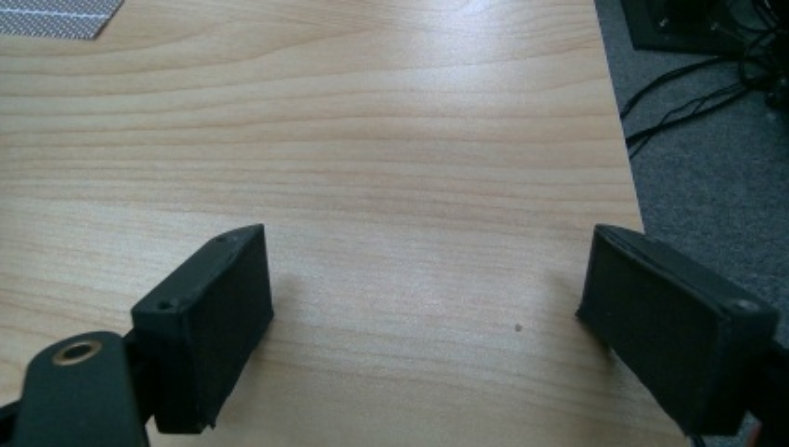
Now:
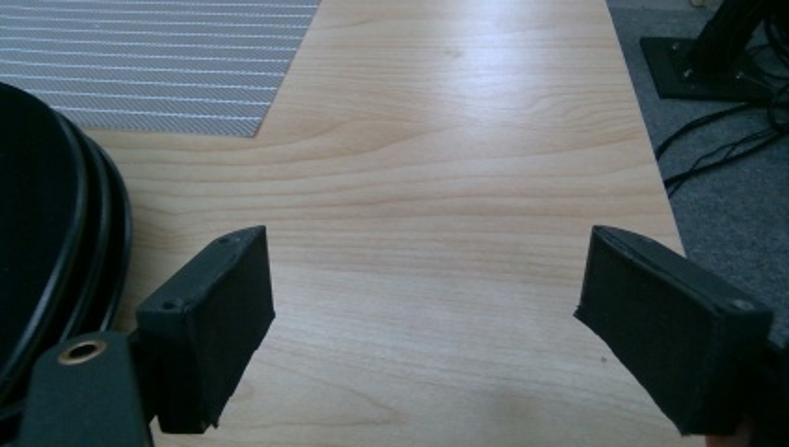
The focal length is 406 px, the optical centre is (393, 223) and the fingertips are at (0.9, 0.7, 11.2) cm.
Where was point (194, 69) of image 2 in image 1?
out of view
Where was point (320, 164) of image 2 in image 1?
[179, 75]
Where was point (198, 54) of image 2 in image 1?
out of view
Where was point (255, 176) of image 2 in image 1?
[88, 89]
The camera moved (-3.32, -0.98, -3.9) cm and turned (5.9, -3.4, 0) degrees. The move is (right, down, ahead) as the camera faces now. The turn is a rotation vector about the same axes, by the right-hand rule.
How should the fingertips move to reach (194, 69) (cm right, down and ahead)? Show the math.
Match in image 1: out of view, so can't triangulate
Depth by eye ≈ 23.9 cm
Right of the camera = (x - centre x) · depth / focal length = (194 - 393) · 23.9 / 406 = -11.7 cm
Down from the camera = (y - centre y) · depth / focal length = (69 - 223) · 23.9 / 406 = -9.1 cm
Offset = (right, down, depth) - fingertips = (-11.7, -9.1, 23.9) - (0.9, 0.7, 11.2) = (-12.6, -9.8, 12.7) cm
If I closed now, would that point be between the fingertips? no
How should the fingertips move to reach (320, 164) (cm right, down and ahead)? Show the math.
Match in image 1: (179, 75)
Lens distortion: small
Without the rotation = (179, 75) rotated by (-5.9, 3.4, 0) degrees = (215, 124)
Parallax in x = 215 - 320 = -105 px
Pixels from centre = 215 - 393 = -178 px
Depth = (focal length · move right - pixels from centre · move ahead) / parallax = (406 · (-3.32) - (-178) · (-3.9)) / (-105) = (-1347.92 - 694.2) / (-105) = -2042.12 / (-105) = 19.4 cm
Right of the camera = (x - centre x) · depth / focal length = (320 - 393) · 19.4 / 406 = -3.5 cm
Down from the camera = (y - centre y) · depth / focal length = (164 - 223) · 19.4 / 406 = -2.8 cm
Offset = (right, down, depth) - fingertips = (-3.5, -2.8, 19.4) - (0.9, 0.7, 11.2) = (-4.4, -3.5, 8.2) cm
If I closed now, would that point be between the fingertips? no
